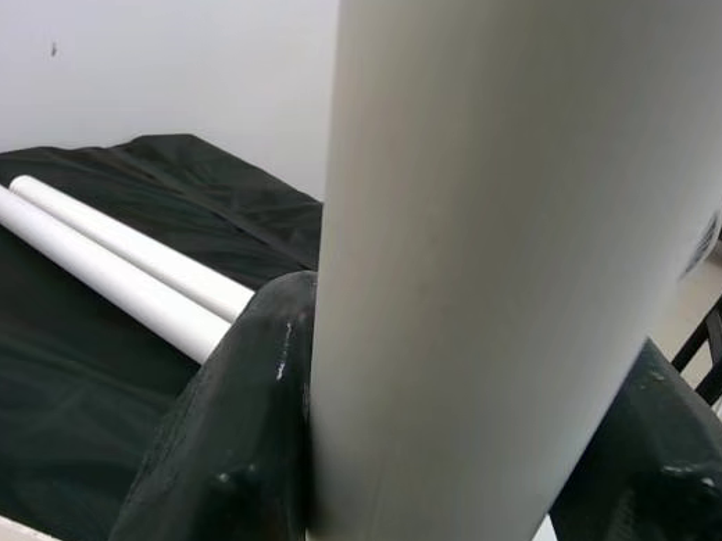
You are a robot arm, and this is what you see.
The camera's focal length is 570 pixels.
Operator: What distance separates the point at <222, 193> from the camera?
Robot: 23.7 inches
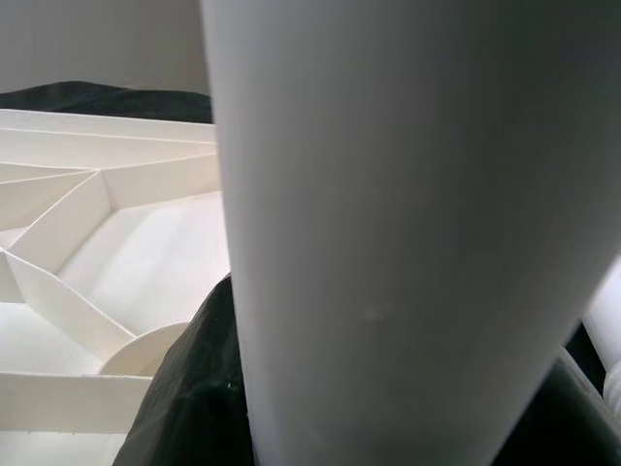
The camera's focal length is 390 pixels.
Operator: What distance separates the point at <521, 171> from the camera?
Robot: 1.7 inches
